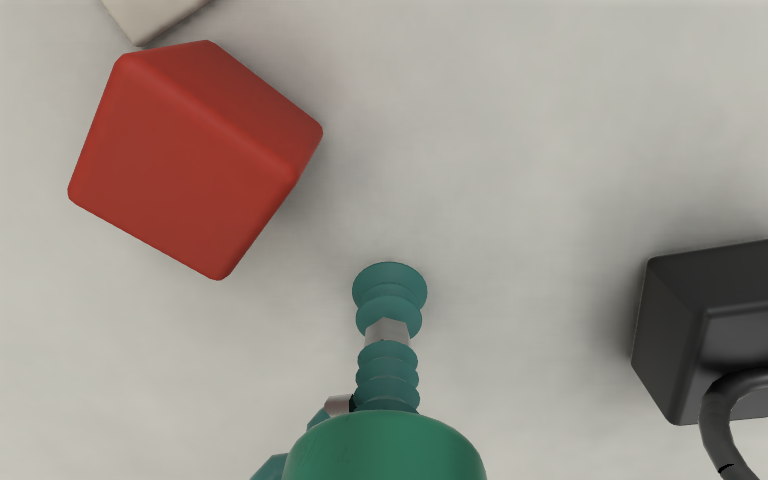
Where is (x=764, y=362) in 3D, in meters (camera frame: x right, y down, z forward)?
(0.102, 0.033, 0.101)

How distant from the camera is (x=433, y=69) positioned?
0.292 ft

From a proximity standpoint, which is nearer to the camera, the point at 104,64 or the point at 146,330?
the point at 104,64

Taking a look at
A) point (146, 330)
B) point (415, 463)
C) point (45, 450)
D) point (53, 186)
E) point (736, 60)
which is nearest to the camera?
point (415, 463)

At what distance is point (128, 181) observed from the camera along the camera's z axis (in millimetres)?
69

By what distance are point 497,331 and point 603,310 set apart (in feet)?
0.116

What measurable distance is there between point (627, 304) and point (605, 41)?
3.27 inches

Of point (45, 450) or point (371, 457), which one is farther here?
point (45, 450)

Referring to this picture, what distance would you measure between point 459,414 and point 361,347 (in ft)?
0.184

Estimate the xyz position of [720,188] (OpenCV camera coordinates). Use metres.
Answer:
(0.092, -0.014, 0.103)

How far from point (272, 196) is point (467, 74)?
5.5 centimetres

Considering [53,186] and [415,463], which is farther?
[53,186]

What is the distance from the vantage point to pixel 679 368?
106 mm

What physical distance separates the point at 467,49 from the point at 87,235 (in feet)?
0.401

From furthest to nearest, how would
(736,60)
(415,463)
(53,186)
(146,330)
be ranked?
1. (146,330)
2. (53,186)
3. (736,60)
4. (415,463)

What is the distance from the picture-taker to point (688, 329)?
9.9 centimetres

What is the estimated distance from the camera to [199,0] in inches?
3.17

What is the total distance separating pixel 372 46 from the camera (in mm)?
87

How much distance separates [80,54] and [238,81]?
0.145 ft

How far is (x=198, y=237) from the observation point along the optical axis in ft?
0.247

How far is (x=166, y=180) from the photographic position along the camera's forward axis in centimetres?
6.9

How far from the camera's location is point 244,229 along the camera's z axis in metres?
0.074

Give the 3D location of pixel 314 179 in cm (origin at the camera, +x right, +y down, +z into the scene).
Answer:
(-1.9, -1.7, 10.5)
